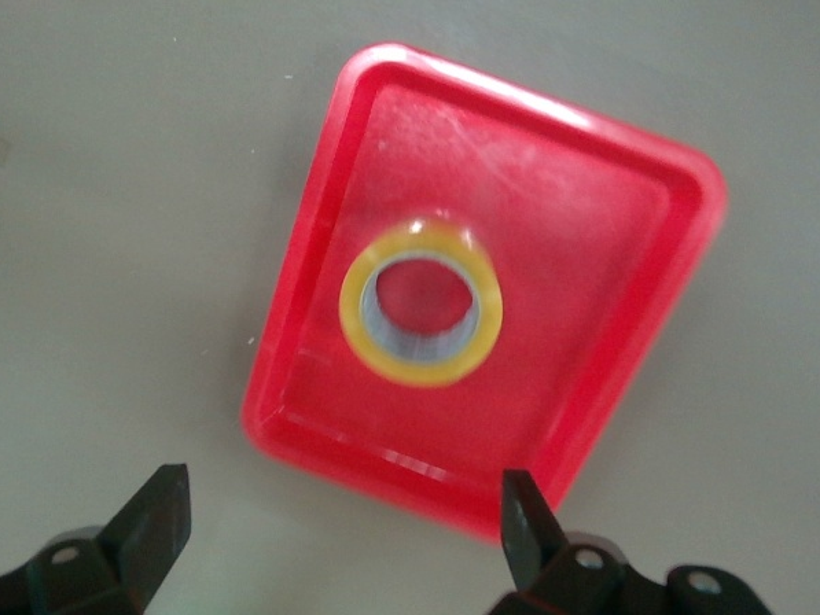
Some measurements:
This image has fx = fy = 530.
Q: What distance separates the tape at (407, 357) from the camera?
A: 39 centimeters
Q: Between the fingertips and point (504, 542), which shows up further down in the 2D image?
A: Point (504, 542)
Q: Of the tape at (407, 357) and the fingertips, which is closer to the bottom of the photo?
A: The fingertips
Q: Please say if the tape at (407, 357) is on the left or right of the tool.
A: Right
